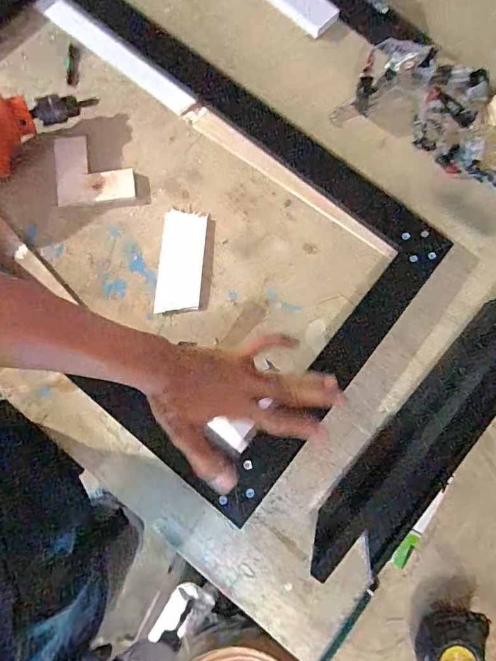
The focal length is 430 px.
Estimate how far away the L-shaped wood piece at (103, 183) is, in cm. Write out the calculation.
Opposite edges: (54, 171), (133, 171)
Physical size ≈ 9.5 cm
Size in the image = 133 - 54 = 79 px
Depth = focal length · physical size / size in the image = 430 · 9.5 / 79 = 51.7 cm
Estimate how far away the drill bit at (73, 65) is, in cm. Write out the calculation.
Opposite edges: (74, 44), (72, 87)
Physical size ≈ 5.7 cm
Size in the image = √((74 - 72)² + (87 - 44)²) = 43 px
Depth = focal length · physical size / size in the image = 430 · 5.7 / 43 = 57.0 cm
